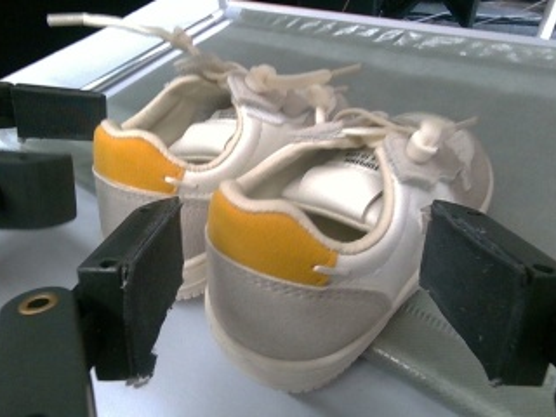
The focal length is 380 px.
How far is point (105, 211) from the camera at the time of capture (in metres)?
0.131

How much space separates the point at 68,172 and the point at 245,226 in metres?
0.060

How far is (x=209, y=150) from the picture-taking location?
15.2cm

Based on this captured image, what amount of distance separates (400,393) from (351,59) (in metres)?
0.254

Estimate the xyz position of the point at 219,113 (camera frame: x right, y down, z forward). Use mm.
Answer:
(-26, -42, 167)

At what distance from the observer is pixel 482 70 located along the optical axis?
0.272 m

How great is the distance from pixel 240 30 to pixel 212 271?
0.333 metres

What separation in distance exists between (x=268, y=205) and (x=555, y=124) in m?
0.213

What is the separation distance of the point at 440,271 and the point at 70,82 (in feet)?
1.229

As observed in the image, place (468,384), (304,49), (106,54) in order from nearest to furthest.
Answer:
(468,384)
(304,49)
(106,54)

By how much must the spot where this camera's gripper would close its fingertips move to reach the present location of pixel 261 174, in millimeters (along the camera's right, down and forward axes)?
(-11, -18, 15)

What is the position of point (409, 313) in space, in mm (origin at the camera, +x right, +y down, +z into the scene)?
(53, 43, 155)

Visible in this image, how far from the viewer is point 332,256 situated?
10.1cm

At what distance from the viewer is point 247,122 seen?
5.26 inches

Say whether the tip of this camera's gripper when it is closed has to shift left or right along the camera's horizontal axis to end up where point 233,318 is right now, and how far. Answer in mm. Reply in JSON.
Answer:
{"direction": "left", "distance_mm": 19}

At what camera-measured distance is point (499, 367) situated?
0.071 metres

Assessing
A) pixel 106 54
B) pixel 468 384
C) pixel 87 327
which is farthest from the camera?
pixel 106 54

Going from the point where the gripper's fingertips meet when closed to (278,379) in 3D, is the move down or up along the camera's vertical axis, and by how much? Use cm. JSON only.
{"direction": "down", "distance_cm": 5.2}

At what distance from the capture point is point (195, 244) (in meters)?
0.144

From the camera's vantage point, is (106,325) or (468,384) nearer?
(106,325)

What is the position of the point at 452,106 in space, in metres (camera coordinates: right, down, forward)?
(0.113, -0.066, 0.248)

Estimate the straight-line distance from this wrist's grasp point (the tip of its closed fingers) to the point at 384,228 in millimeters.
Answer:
26

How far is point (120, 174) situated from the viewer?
128 millimetres

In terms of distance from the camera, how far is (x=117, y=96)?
0.317 m

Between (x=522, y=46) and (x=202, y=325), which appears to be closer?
(x=202, y=325)

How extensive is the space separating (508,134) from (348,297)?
0.174 meters

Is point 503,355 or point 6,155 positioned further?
point 6,155
